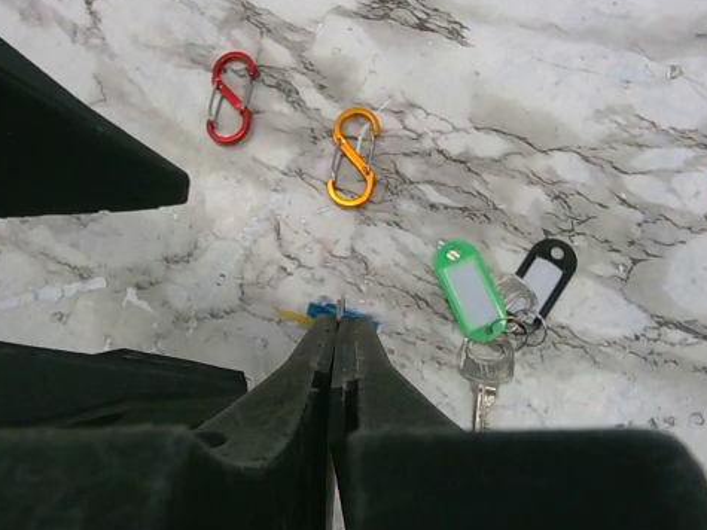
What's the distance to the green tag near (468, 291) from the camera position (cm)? about 26.6 cm
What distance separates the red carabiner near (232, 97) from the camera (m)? about 0.299 m
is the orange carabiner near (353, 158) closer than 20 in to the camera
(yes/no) yes
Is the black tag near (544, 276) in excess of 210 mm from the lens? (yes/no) yes
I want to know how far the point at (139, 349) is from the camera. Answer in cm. about 28.1 cm
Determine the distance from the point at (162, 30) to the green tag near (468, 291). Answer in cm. about 21.4 cm
